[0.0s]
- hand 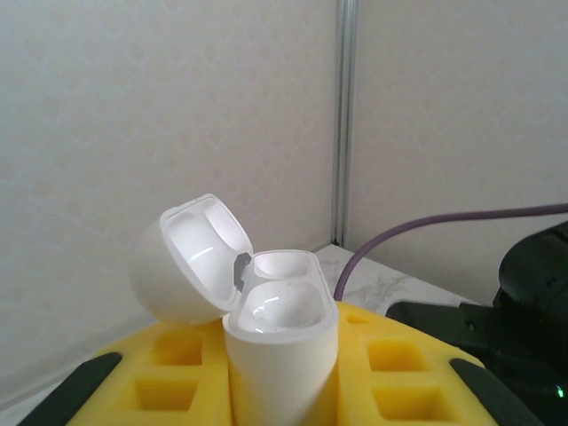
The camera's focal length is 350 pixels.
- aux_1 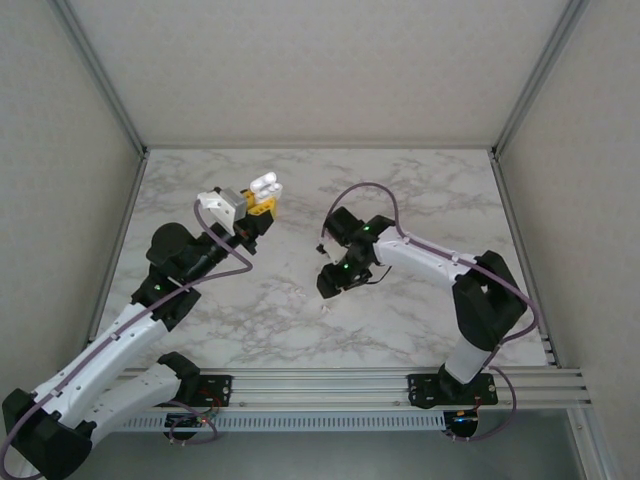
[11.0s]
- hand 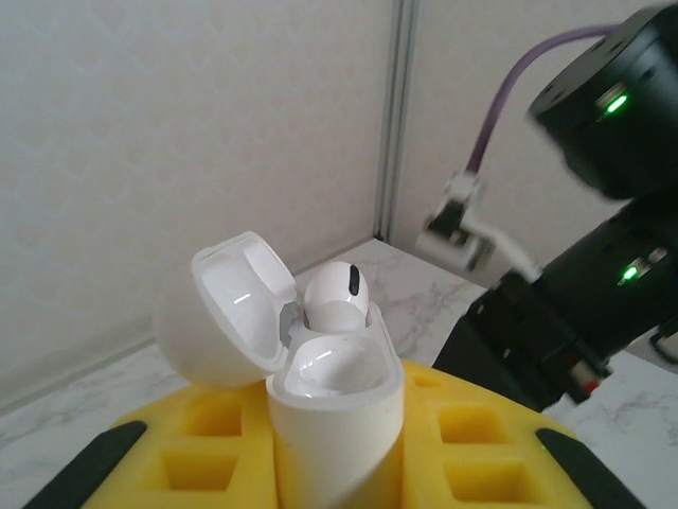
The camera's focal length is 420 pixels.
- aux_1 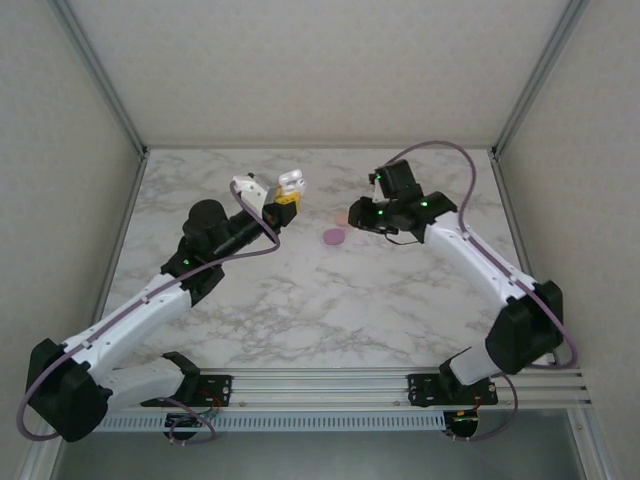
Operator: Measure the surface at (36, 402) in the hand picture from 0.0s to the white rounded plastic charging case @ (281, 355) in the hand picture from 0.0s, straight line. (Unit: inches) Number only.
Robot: 24.8
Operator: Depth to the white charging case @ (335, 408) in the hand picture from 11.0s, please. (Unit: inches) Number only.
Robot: 2.3
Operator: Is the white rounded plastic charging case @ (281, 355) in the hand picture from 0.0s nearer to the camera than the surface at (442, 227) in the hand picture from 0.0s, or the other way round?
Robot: white rounded plastic charging case @ (281, 355) in the hand picture from 0.0s
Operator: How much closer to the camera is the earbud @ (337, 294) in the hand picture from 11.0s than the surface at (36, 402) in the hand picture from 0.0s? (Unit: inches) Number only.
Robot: 16.5
